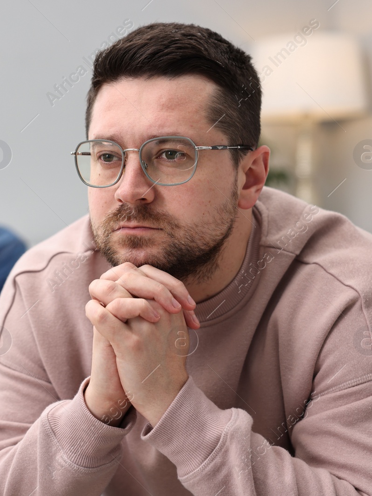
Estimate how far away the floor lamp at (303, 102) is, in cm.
326.8
